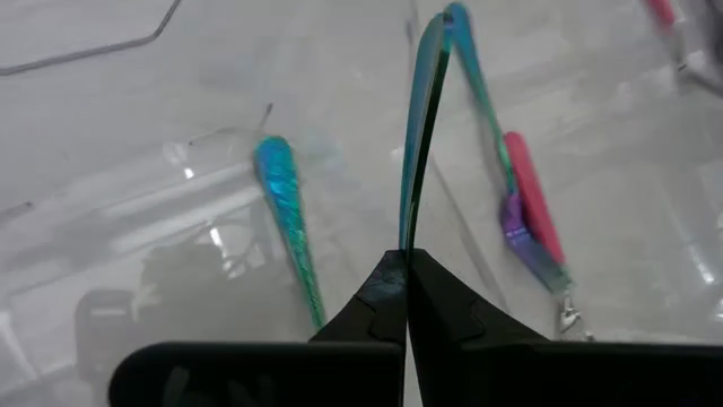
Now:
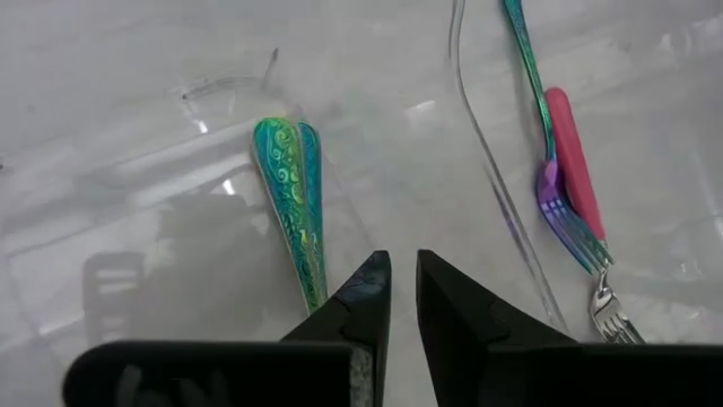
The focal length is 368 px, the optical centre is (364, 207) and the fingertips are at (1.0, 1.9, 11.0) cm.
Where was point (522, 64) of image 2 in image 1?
[483, 113]
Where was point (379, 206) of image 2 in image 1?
[359, 237]
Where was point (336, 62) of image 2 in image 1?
[323, 114]
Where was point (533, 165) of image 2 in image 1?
[498, 200]
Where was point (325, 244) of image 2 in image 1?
[317, 269]
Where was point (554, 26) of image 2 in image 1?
[512, 78]
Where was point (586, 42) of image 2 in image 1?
[543, 93]
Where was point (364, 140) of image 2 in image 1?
[344, 182]
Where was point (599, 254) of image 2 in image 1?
[561, 278]
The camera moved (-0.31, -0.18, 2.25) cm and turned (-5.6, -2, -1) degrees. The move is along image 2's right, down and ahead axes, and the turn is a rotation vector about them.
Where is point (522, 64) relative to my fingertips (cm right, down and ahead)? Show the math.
Same point in image 1: (483, 113)
Lens distortion: small
With the camera's turn undone = (483, 113) rotated by (5.6, 2, 1) degrees = (503, 74)
Parallax in x = 503 - 522 = -19 px
Pixels from centre = 503 - 364 = 139 px
Depth = (focal length * move right - pixels from centre * move ahead) / parallax = (368 * (-0.31) - 139 * 2.25) / (-19) = (-114.08 - 312.75) / (-19) = -426.83 / (-19) = 22.5 cm
Right of the camera: about 9.8 cm
Down from the camera: about -8.8 cm
From the fingertips = (right, down, depth) - fingertips = (9.8, -8.8, 22.5) - (1.0, 1.9, 11.0) = (8.8, -10.7, 11.5) cm
Between the fingers? no
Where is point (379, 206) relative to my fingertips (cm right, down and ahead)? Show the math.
Same point in image 1: (359, 237)
Lens distortion: small
With the camera's turn undone = (359, 237) rotated by (5.6, 2, 1) degrees = (372, 201)
Parallax in x = 372 - 379 = -7 px, too small to triangulate
Estimated depth: about 17.6 cm
Right of the camera = (x - centre x) * depth / focal length = (379 - 364) * 17.6 / 368 = 0.7 cm
Down from the camera = (y - centre y) * depth / focal length = (206 - 207) * 17.6 / 368 = 0.0 cm
From the fingertips = (right, down, depth) - fingertips = (0.7, 0.0, 17.6) - (1.0, 1.9, 11.0) = (-0.3, -1.9, 6.6) cm
Between the fingers? no
